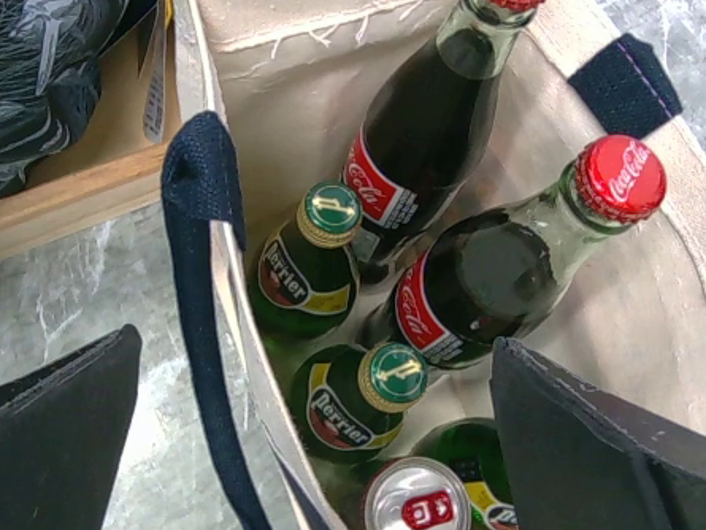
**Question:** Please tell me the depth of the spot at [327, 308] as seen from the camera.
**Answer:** About 34.0 centimetres.

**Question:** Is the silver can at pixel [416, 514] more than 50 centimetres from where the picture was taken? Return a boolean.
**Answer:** False

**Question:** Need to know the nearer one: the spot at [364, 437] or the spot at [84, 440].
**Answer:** That's the spot at [84, 440].

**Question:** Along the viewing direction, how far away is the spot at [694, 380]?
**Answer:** Depth: 24.5 centimetres.

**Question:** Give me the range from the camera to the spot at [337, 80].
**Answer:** Around 30.2 centimetres.

